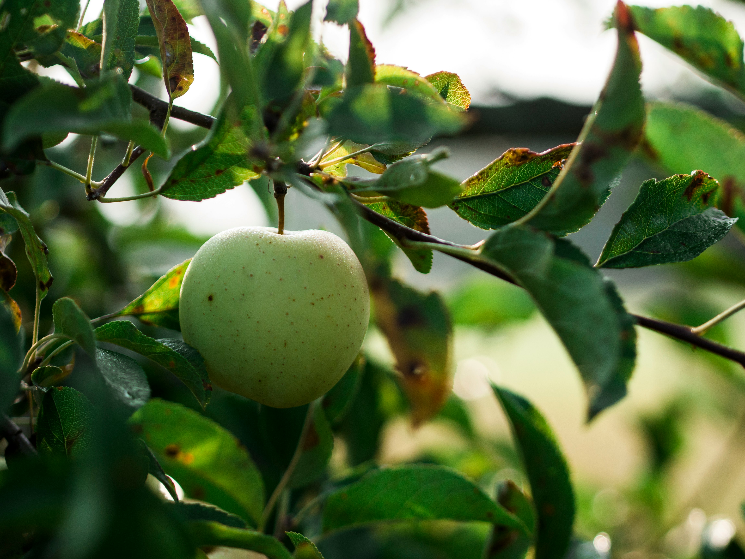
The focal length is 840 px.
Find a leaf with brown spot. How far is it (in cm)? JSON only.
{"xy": [416, 343], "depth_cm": 28.5}
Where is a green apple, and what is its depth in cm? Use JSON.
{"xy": [276, 312], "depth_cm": 29.1}
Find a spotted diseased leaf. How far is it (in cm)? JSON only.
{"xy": [412, 498], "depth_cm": 35.9}
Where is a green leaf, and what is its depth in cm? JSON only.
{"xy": [598, 143], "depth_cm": 24.1}
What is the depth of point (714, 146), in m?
0.41
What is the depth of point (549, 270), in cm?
23.7
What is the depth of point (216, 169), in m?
0.28
